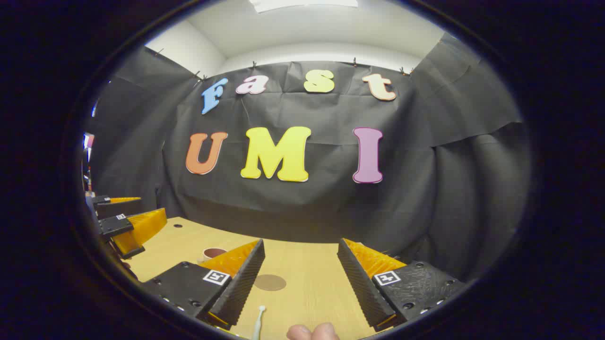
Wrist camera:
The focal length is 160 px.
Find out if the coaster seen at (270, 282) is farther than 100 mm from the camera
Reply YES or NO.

YES

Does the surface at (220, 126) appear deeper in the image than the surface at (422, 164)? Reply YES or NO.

YES

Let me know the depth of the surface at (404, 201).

approximately 646 mm

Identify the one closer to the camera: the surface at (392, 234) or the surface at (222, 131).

the surface at (392, 234)

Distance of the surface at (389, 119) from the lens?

approximately 688 mm

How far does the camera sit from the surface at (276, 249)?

approximately 592 mm

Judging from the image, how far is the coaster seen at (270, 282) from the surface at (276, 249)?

approximately 257 mm

